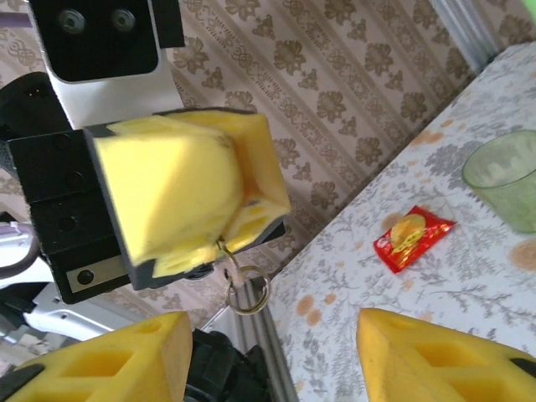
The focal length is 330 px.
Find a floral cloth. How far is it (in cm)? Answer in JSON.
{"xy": [471, 285], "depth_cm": 36.6}
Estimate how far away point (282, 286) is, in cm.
65.0
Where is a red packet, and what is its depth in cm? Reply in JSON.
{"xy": [421, 228], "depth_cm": 45.6}
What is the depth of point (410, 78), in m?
0.72
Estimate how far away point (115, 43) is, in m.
0.13
